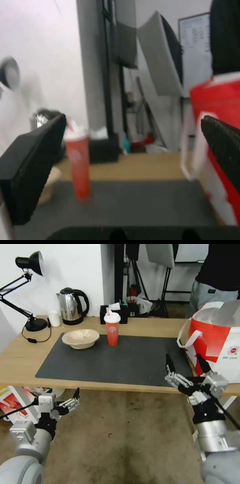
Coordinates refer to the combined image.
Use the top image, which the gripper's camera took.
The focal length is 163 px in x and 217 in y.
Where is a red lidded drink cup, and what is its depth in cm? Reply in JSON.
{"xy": [78, 163], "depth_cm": 56.2}
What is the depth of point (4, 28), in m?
0.940
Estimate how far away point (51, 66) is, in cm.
92.9
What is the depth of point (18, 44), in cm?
94.1
